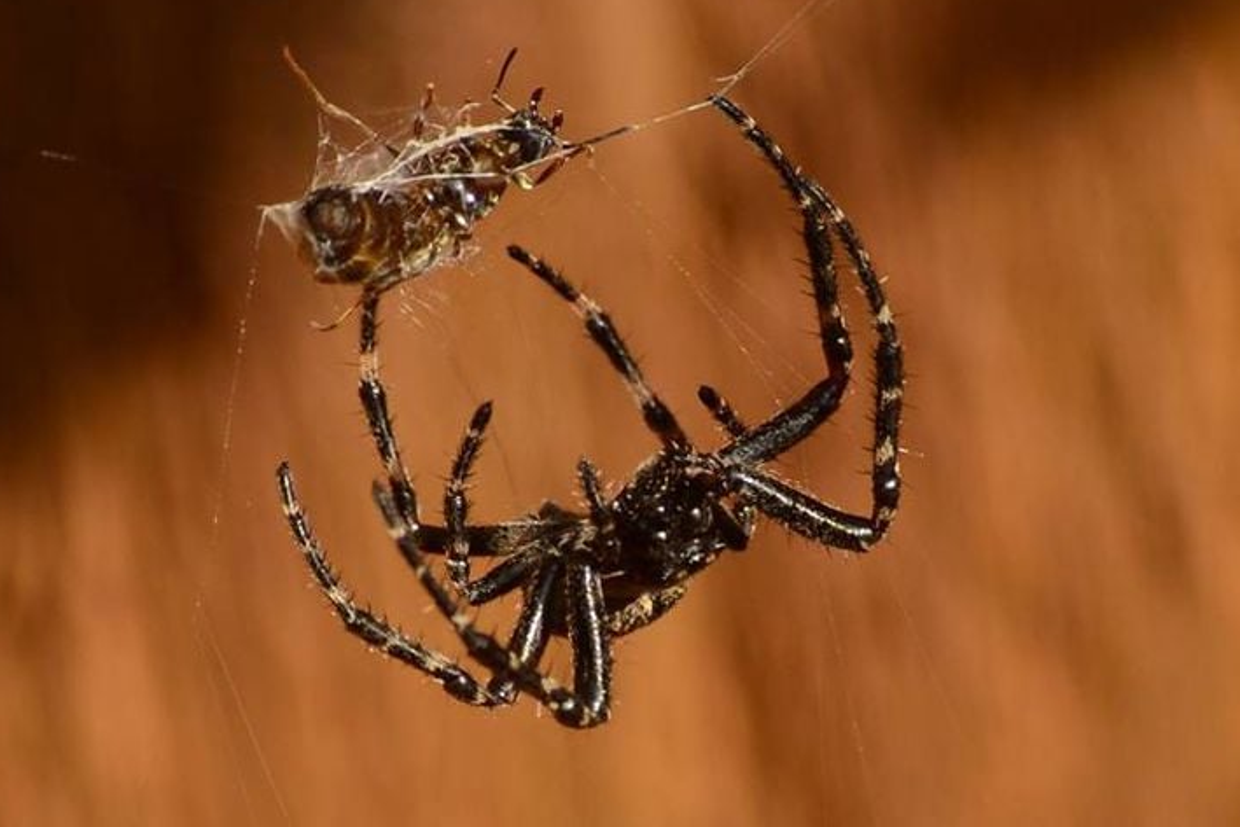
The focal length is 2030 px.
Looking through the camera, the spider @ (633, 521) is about 3.1 inches away.
